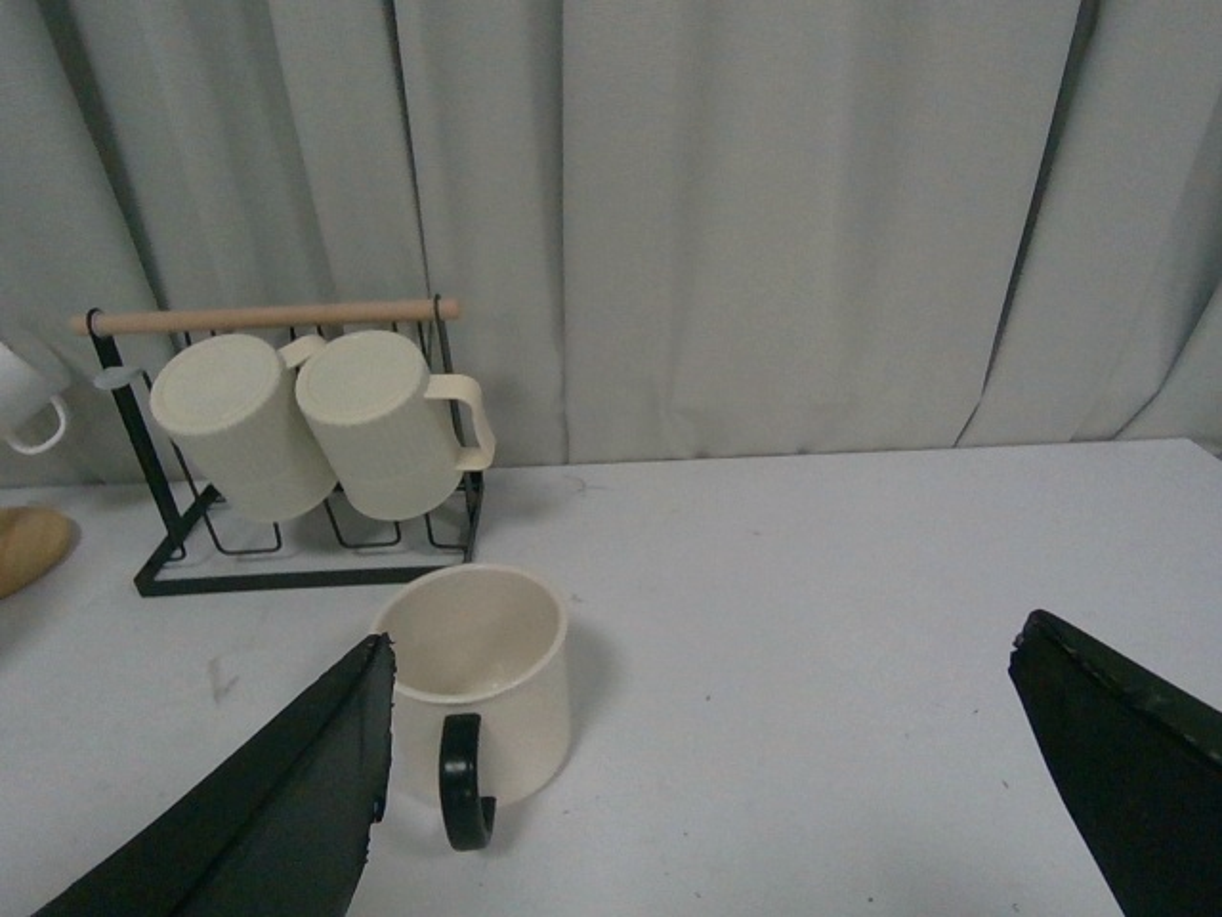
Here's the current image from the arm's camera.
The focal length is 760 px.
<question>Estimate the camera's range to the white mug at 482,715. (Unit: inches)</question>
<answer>12.8</answer>
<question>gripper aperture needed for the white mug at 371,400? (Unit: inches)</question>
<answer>3.8</answer>
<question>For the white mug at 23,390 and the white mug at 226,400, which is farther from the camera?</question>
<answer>white mug at 23,390</answer>
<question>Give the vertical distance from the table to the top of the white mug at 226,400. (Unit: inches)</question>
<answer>6.8</answer>
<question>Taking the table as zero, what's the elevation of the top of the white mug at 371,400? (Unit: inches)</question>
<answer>6.7</answer>
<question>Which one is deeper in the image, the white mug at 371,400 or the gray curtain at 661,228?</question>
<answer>gray curtain</answer>
